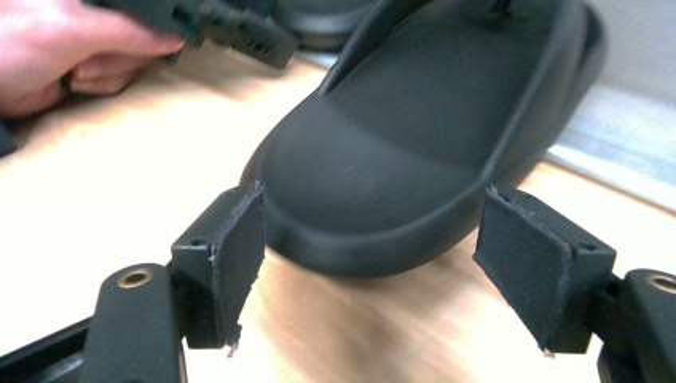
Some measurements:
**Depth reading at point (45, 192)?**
approx. 0.187 meters

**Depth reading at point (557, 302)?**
approx. 0.069 meters

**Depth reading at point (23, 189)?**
approx. 0.189 meters

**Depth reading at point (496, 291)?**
approx. 0.141 meters

